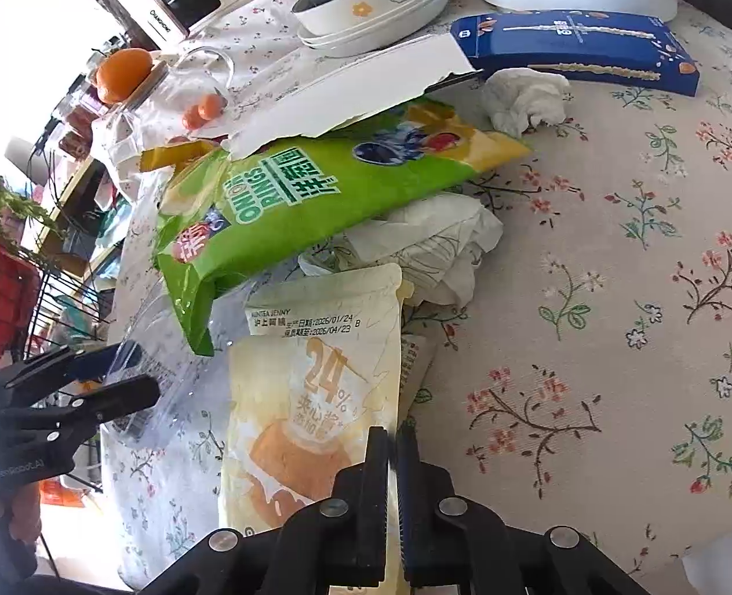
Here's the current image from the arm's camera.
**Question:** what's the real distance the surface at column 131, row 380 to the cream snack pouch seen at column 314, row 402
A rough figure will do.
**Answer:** Just about 11 centimeters.

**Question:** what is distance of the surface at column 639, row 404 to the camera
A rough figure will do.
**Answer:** 10 centimeters or so.

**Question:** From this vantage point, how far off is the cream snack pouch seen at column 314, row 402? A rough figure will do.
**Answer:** It's 14 centimeters away.

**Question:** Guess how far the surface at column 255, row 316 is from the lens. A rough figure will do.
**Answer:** Around 17 centimeters.

